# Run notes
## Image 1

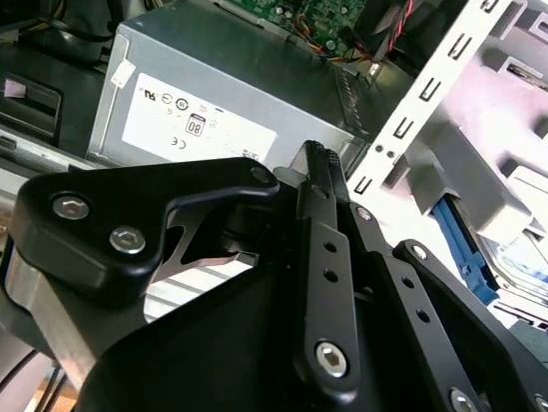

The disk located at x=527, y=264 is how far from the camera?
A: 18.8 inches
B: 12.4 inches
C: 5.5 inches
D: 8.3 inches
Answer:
B
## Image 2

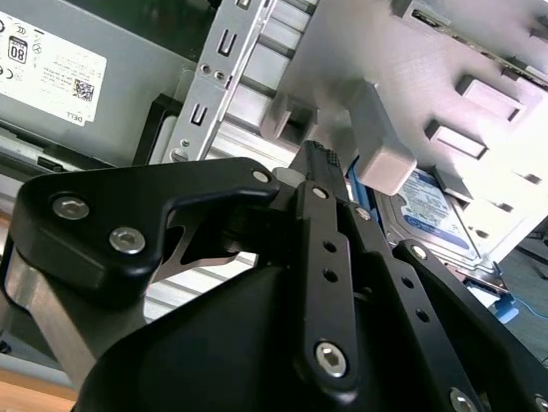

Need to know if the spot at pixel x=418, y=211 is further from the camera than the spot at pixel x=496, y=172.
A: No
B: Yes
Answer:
A
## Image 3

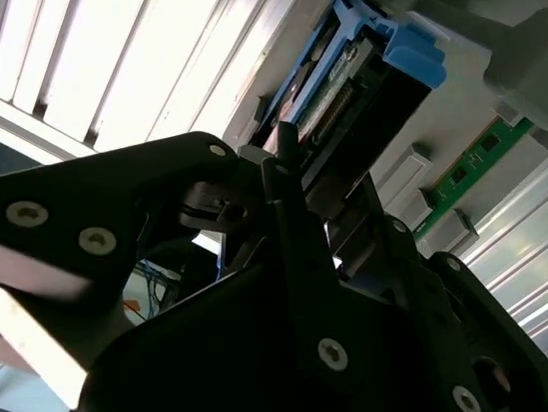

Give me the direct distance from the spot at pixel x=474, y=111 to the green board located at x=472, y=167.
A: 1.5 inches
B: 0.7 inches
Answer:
A
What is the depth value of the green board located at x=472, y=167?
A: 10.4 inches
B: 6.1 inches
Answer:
A
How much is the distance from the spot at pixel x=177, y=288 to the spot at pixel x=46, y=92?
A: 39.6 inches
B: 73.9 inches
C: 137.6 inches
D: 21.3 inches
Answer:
A
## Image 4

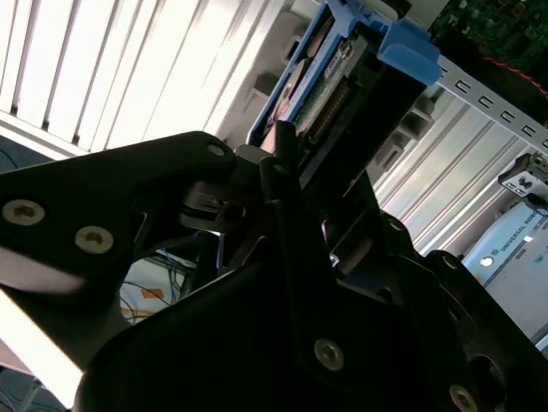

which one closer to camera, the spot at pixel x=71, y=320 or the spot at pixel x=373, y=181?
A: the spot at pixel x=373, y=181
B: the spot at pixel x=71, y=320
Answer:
B
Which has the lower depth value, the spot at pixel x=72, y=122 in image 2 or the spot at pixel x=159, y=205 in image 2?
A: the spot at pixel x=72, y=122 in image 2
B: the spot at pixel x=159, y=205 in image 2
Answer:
B
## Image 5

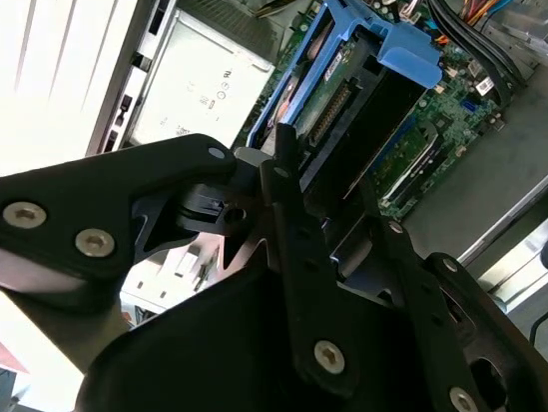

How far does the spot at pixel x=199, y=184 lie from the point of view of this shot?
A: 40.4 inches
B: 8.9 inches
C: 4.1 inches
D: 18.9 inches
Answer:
C
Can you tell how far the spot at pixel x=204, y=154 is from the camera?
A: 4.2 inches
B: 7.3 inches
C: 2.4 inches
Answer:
A
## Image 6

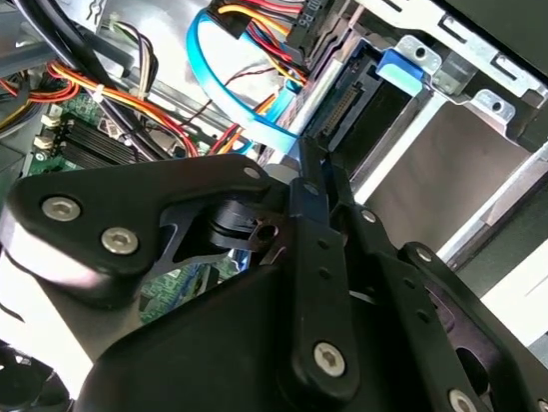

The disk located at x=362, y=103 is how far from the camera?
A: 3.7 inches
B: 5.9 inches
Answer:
B
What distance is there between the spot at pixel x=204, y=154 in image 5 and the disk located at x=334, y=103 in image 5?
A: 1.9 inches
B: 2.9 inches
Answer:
A
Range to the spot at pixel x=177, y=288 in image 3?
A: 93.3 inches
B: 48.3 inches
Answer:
B
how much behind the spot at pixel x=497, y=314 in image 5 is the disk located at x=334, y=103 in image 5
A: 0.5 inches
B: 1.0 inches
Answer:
B
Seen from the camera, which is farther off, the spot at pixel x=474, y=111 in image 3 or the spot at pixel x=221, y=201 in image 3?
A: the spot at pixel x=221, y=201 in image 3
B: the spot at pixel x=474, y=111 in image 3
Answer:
B
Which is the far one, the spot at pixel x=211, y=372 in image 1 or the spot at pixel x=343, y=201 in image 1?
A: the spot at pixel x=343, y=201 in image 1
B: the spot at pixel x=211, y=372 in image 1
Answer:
A
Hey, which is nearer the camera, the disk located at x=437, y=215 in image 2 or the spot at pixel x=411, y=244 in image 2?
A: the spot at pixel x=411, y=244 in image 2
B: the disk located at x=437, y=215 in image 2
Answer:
A
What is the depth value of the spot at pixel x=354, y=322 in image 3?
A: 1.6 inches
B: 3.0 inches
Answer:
B
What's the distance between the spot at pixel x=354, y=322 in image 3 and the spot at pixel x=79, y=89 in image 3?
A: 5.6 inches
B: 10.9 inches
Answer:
B
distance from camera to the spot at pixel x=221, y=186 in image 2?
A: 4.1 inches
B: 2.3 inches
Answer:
A
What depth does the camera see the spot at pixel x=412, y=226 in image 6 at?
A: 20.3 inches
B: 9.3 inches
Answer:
B
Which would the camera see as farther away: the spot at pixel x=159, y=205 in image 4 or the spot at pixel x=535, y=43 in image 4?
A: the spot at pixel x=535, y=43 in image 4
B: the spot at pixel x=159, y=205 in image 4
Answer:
A
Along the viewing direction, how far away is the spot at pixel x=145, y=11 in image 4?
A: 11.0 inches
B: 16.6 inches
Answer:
B
